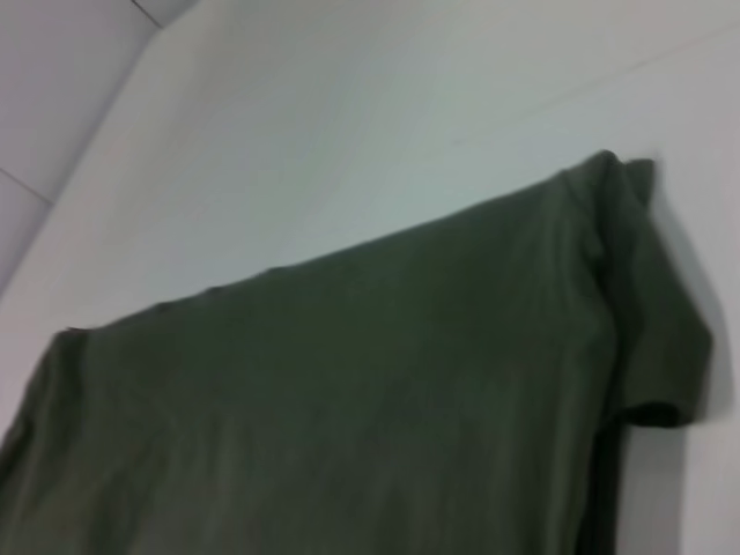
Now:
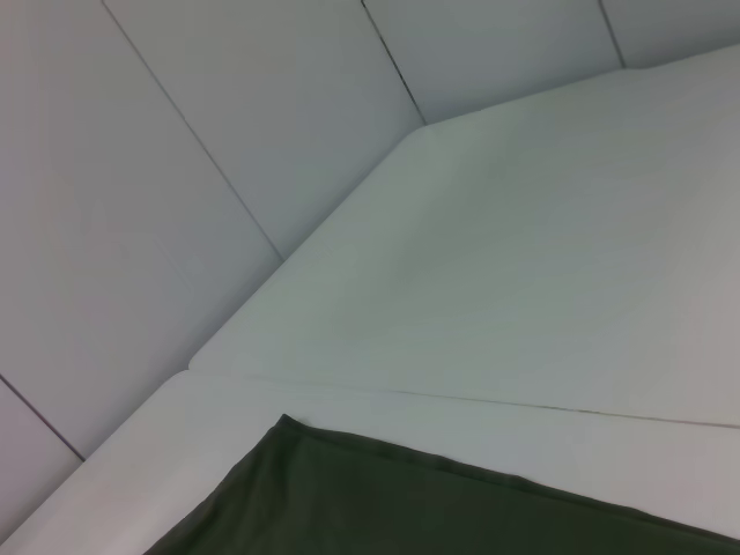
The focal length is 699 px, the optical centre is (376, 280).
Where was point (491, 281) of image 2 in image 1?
[230, 132]
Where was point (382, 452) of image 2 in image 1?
[158, 313]
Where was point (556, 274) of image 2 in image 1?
[280, 101]
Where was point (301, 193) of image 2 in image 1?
[41, 129]
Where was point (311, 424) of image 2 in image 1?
[95, 326]
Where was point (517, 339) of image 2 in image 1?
[256, 168]
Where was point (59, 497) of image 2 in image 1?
out of view
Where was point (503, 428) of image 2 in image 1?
[253, 243]
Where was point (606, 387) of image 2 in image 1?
[328, 171]
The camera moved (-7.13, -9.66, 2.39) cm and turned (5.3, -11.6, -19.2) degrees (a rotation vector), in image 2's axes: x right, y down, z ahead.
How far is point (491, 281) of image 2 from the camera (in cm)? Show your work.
Same point in image 1: (230, 132)
Lens distortion: small
Corrected for the turn = (230, 132) rotated by (-5.3, 11.6, 19.2) degrees = (416, 184)
Parallax in y = 184 - 281 = -97 px
Pixels from centre = 184 - 280 = -96 px
Depth = (focal length * move down - pixels from centre * move ahead) / parallax = (699 * (-9.66) - (-96) * 2.39) / (-97) = (-6752.34 - (-229.44)) / (-97) = -6522.9 / (-97) = 67.2 cm
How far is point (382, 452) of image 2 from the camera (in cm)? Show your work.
Same point in image 1: (158, 313)
Lens distortion: small
Corrected for the turn = (158, 313) rotated by (-5.3, 11.6, 19.2) degrees = (294, 326)
Parallax in y = 326 - 452 = -126 px
Pixels from centre = 326 - 280 = 46 px
Depth = (focal length * move down - pixels from centre * move ahead) / parallax = (699 * (-9.66) - 46 * 2.39) / (-126) = (-6752.34 - 109.94) / (-126) = -6862.28 / (-126) = 54.5 cm
